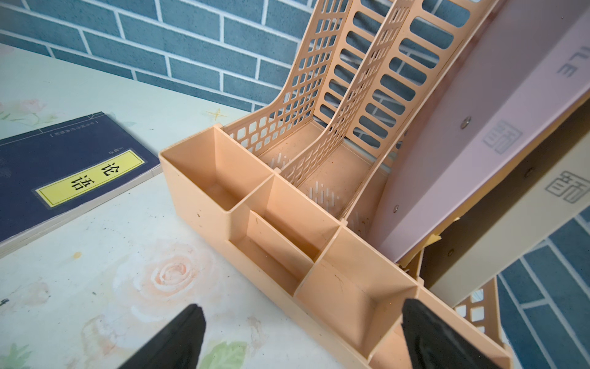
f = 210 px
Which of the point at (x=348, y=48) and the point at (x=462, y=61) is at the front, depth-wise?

The point at (x=462, y=61)

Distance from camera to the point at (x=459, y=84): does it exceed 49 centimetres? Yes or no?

No

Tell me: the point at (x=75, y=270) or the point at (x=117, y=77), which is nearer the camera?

The point at (x=75, y=270)

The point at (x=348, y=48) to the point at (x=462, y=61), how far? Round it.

18 centimetres

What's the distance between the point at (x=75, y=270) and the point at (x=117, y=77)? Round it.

32 centimetres

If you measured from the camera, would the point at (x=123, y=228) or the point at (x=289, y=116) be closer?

The point at (x=123, y=228)

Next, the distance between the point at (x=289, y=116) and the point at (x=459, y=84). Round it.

24 centimetres

